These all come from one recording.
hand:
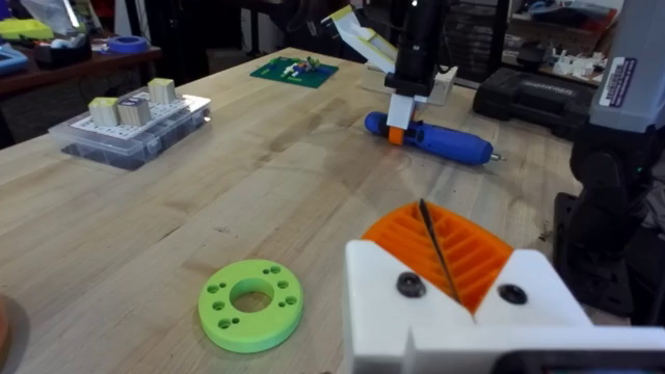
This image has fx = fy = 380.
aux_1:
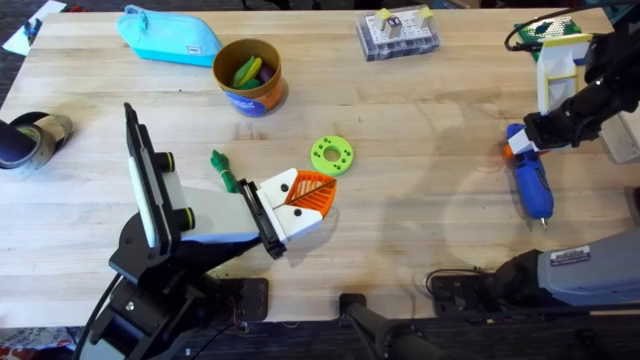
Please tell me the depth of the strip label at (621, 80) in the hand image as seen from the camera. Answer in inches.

12.8 inches

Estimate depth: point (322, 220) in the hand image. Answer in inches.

17.7 inches

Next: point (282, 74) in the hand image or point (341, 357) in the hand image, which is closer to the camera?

point (341, 357) in the hand image

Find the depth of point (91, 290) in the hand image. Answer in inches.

13.4 inches

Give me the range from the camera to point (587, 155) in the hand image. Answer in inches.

14.3 inches

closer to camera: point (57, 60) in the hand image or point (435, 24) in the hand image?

point (435, 24) in the hand image

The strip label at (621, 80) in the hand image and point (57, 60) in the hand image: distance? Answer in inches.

54.0 inches

